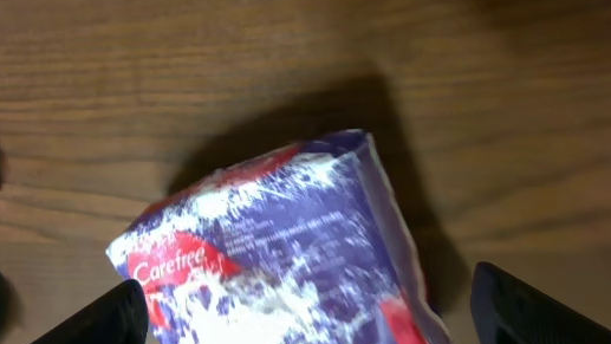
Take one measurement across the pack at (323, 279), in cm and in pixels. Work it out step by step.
True size ≈ 12.5 cm
Edge pixels: (160, 342), (414, 245)
Size in pixels = √((414 - 160)² + (342 - 245)²) = 272 px
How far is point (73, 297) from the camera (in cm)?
25.2
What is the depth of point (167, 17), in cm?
19.7
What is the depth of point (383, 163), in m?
0.197
